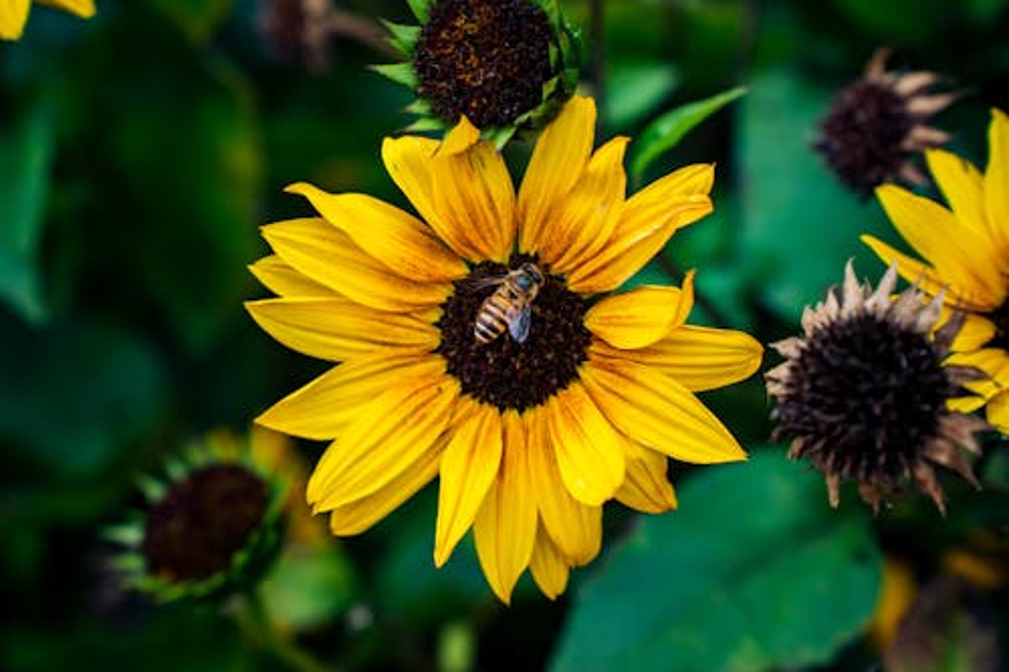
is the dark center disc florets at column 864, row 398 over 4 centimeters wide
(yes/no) No.
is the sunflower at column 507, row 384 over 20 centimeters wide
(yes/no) No.
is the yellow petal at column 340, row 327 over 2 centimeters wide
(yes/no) No.
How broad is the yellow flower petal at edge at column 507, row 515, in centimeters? Side to side, the width of the yellow flower petal at edge at column 507, row 515 is about 0.8 centimeters.
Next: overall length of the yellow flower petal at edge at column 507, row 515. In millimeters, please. At its longest, the yellow flower petal at edge at column 507, row 515 measures roughly 28 millimeters.
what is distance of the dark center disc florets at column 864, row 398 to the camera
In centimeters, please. The range from the camera to the dark center disc florets at column 864, row 398 is 25.7 centimeters.
